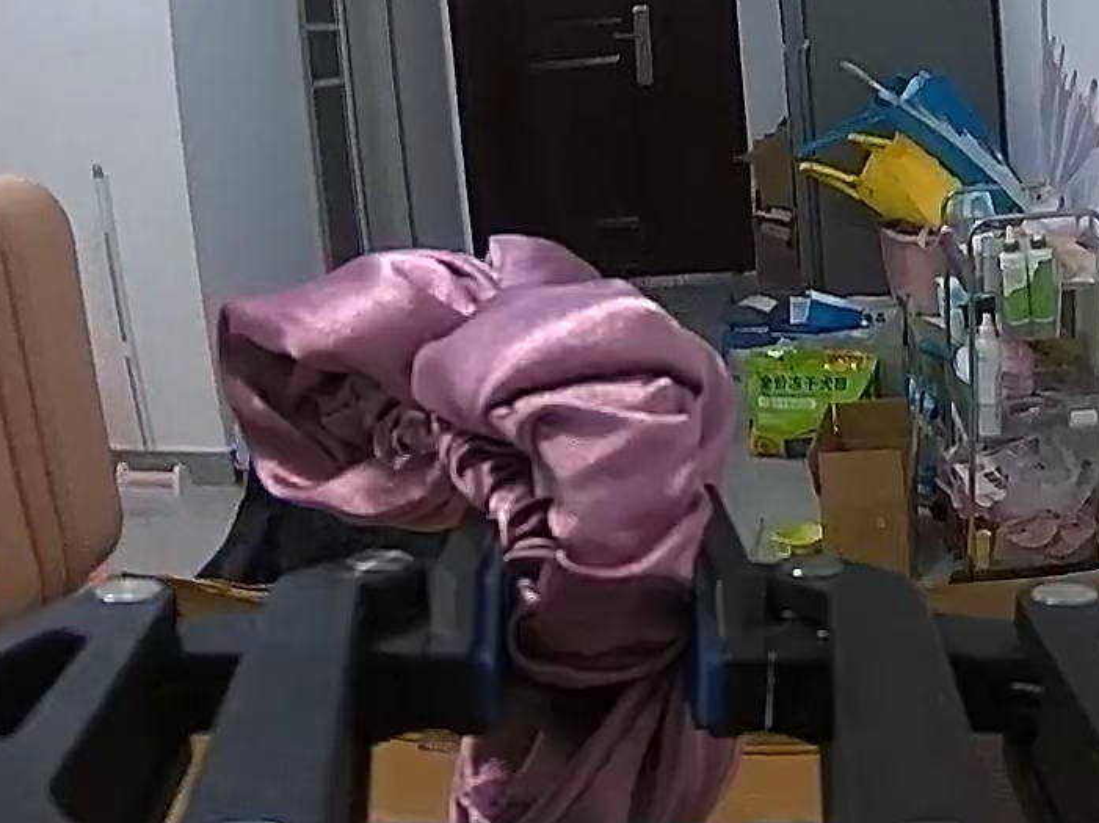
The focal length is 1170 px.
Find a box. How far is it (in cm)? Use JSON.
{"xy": [866, 439], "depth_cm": 218.7}
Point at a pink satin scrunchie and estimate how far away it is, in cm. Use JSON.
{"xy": [403, 391], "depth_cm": 14.9}
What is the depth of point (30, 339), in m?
0.526
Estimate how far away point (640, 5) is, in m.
4.688
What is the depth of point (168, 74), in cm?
266.7
